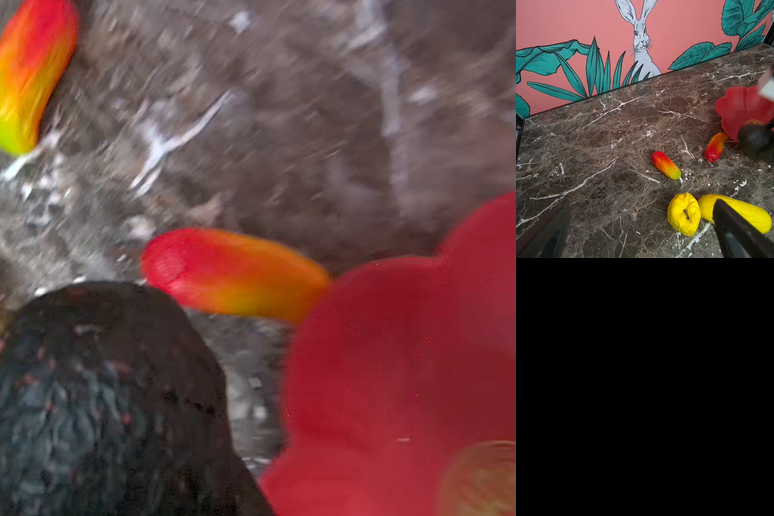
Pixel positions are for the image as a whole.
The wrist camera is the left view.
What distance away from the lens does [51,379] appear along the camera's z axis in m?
0.061

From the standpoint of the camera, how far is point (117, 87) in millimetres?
238

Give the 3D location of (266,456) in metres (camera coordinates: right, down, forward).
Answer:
(0.000, 0.086, 0.238)

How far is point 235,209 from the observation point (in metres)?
0.248

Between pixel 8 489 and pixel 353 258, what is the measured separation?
21.7 cm

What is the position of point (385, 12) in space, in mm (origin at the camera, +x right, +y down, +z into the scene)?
(65, -126, 279)

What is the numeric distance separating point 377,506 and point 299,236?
0.117m

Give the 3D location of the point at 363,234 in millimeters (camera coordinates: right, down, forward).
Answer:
(48, -12, 263)

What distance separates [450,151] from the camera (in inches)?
10.97

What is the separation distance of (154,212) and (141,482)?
185 mm

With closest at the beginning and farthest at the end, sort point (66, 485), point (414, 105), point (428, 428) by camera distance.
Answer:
point (66, 485) → point (428, 428) → point (414, 105)

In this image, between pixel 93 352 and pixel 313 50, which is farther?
pixel 313 50

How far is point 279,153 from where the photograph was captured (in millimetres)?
257

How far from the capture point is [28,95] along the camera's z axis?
0.196 m

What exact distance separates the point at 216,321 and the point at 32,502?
0.594 ft

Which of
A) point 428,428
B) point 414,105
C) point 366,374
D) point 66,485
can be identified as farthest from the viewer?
point 414,105

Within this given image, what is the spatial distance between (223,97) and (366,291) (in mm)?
117

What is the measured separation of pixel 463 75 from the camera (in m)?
0.285

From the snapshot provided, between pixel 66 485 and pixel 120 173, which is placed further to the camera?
pixel 120 173

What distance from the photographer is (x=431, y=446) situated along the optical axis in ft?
0.828

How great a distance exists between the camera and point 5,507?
0.198 feet

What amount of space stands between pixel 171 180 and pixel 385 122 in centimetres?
11.5

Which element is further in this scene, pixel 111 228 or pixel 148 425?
pixel 111 228
